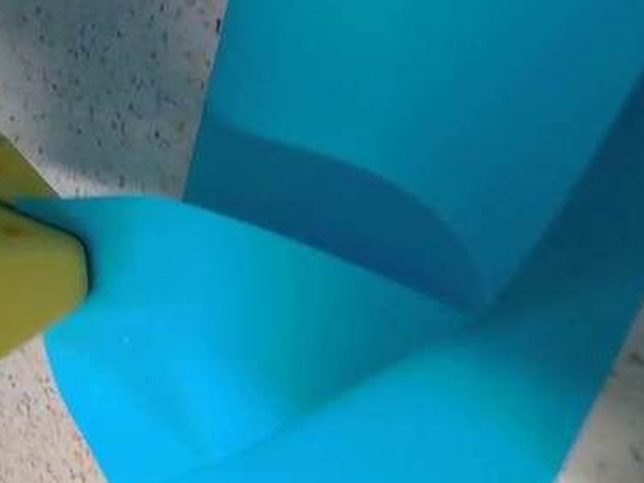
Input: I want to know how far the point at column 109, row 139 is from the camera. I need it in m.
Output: 0.192 m
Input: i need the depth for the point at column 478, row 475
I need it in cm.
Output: 12.1 cm
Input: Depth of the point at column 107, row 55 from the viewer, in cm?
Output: 19.1 cm
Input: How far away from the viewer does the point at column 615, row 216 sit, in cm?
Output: 10.7 cm
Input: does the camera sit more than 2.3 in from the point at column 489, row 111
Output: yes
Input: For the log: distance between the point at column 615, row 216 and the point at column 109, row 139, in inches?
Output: 5.3 in
